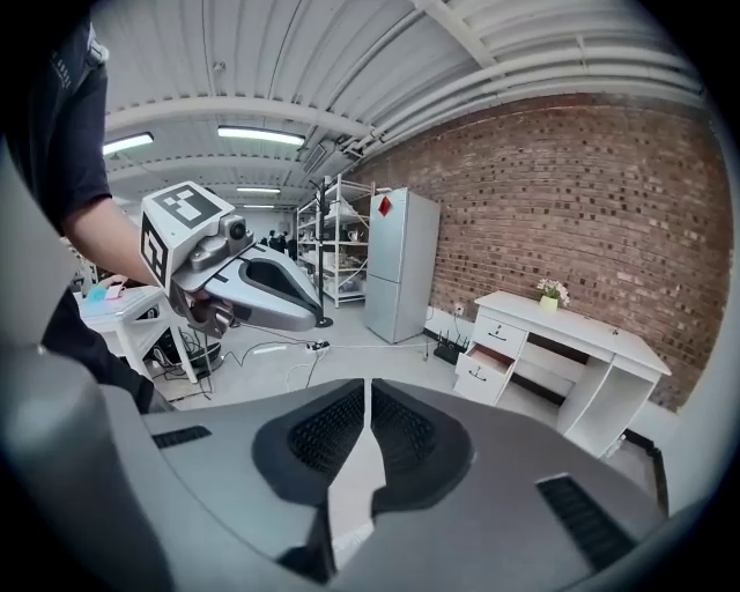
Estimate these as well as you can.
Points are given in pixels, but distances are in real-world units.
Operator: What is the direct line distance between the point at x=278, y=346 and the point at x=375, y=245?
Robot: Straight line: 57.1 in.
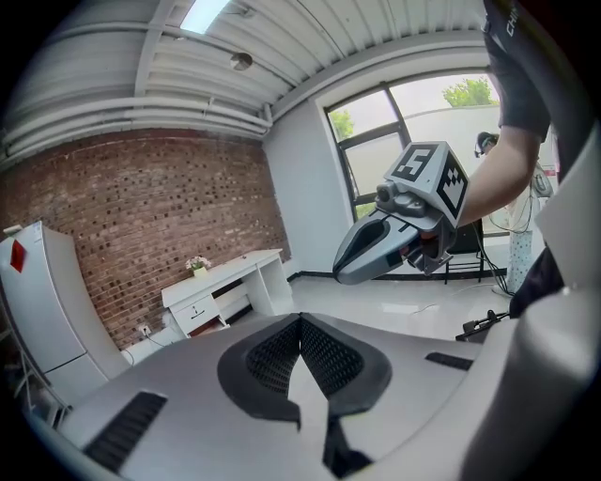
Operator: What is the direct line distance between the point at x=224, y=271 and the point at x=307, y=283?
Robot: Straight line: 54.7 in.
